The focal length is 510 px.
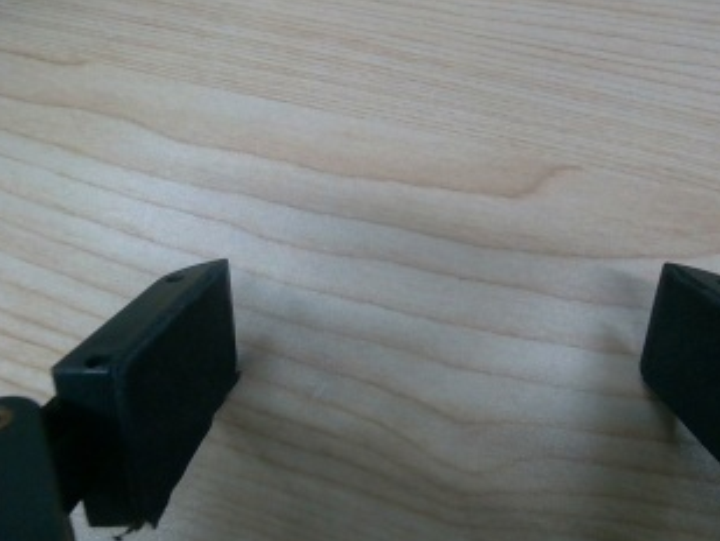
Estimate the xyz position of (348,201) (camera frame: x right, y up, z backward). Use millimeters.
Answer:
(-2, 16, -119)

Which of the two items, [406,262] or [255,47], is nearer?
[406,262]

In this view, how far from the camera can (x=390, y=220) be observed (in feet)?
0.380

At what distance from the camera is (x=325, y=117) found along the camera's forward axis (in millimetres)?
132

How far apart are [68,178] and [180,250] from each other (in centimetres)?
3.8

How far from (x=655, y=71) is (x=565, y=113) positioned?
3.2 cm

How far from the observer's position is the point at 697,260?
0.351 feet

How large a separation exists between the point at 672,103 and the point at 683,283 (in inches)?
2.97

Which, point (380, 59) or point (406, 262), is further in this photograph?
point (380, 59)

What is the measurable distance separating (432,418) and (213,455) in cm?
4.1

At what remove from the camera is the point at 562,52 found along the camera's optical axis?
13.8 centimetres

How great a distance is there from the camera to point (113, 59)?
0.146 metres

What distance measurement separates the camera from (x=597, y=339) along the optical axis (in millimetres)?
100

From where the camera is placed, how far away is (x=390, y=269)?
110 mm

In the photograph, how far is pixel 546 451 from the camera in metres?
0.091

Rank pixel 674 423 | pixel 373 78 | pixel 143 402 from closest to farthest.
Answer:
1. pixel 143 402
2. pixel 674 423
3. pixel 373 78

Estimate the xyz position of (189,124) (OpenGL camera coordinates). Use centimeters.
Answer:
(-4.4, 3.8, -13.3)

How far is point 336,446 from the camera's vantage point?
0.094 metres

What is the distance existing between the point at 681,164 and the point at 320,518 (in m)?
0.114

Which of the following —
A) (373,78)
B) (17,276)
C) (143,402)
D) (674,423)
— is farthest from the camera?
(373,78)

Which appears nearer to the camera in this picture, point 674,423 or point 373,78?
point 674,423

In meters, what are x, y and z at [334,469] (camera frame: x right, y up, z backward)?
(-0.004, -0.036, -0.092)

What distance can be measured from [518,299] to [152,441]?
0.073 m
